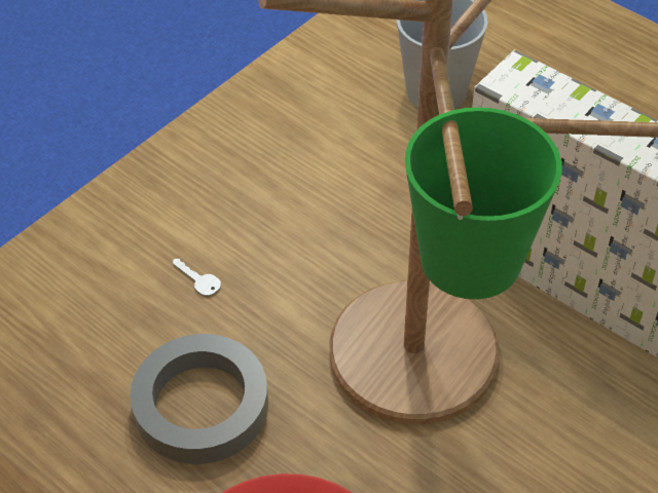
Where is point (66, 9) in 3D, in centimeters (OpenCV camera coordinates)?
(-51.6, -46.6, 243.5)

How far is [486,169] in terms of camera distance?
73.2 centimetres

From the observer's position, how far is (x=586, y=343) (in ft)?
3.511

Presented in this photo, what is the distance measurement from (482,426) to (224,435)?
8.33 inches

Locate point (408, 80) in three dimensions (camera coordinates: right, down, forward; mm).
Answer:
(80, -166, 1239)

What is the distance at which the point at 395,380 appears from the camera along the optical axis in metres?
1.031

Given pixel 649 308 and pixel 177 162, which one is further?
pixel 177 162

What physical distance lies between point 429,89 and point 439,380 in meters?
0.304

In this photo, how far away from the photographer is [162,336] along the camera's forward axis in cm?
108.0

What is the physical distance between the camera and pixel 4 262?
3.725 ft

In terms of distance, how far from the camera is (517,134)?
2.321 feet

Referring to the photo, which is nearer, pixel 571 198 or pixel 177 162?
pixel 571 198

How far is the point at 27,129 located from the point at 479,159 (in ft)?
5.339

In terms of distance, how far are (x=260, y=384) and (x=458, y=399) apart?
0.534 feet

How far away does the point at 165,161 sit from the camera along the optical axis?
1215 millimetres

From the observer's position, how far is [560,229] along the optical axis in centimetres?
103.7
